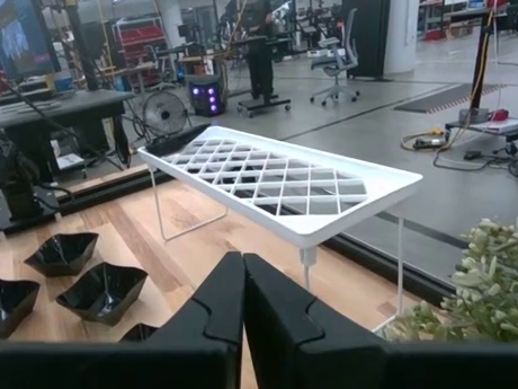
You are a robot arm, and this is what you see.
Question: The plant seen at x=506, y=308 is the target. How far do I shift sideways and vertically to align?
(A) left: 10.0 centimeters, then down: 2.8 centimeters
(B) right: 10.0 centimeters, then up: 2.8 centimeters
(C) right: 10.0 centimeters, then down: 2.8 centimeters
(D) left: 10.0 centimeters, then up: 2.8 centimeters
Answer: (C) right: 10.0 centimeters, then down: 2.8 centimeters

Question: How far am I from the white lattice rack seen at x=305, y=191, measured at the fingertips?
(A) 14.6 centimeters
(B) 39.8 centimeters
(C) 24.1 centimeters
(D) 65.6 centimeters
Answer: (C) 24.1 centimeters

Question: How far does the plant seen at x=506, y=308 lie from the point of view of this shot?
(A) 13.4 centimeters
(B) 6.4 centimeters
(C) 3.0 centimeters
(D) 1.5 centimeters
Answer: (A) 13.4 centimeters

